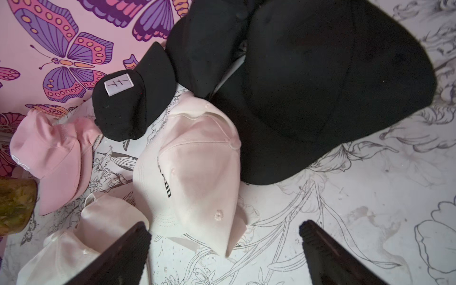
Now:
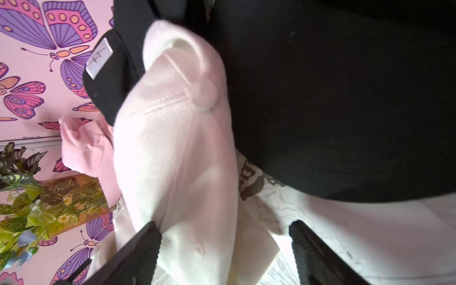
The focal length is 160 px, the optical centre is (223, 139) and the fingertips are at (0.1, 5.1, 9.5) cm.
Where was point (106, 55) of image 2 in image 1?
[127, 86]
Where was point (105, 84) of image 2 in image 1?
[119, 103]
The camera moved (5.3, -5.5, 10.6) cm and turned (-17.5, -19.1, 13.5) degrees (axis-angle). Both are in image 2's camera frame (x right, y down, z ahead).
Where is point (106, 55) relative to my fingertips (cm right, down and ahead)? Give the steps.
In image 1: (127, 86)
Lens distortion: small
Without the rotation = (127, 86) rotated by (17.5, 19.1, -13.5) degrees = (167, 56)
Shift in x = 167 − 106 = 61 px
Pixels from centre = 167 − 223 = -56 px
Depth = (focal length × move right − pixels from centre × move ahead) / shift = (160 × 5.3 − (-56) × 10.6) / 61 = (848 − (-593.6)) / 61 = 1441.6 / 61 = 23.6 cm
Right of the camera ≈ -17.3 cm
Down from the camera ≈ -11.6 cm
Offset = (right, down, depth) − fingertips = (-17.3, -11.6, 23.6) − (0.1, 5.1, 9.5) = (-17.4, -16.7, 14.1) cm
Between the fingers? no
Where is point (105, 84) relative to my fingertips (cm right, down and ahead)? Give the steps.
In image 1: (119, 103)
Lens distortion: small
Without the rotation = (119, 103) rotated by (17.5, 19.1, -13.5) degrees = (167, 76)
Shift in x = 167 − 105 = 62 px
Pixels from centre = 167 − 223 = -56 px
Depth = (focal length × move right − pixels from centre × move ahead) / shift = (160 × 5.3 − (-56) × 10.6) / 62 = (848 − (-593.6)) / 62 = 1441.6 / 62 = 23.3 cm
Right of the camera ≈ -17.3 cm
Down from the camera ≈ -7.5 cm
Offset = (right, down, depth) − fingertips = (-17.3, -7.5, 23.3) − (0.1, 5.1, 9.5) = (-17.4, -12.6, 13.8) cm
Between the fingers? no
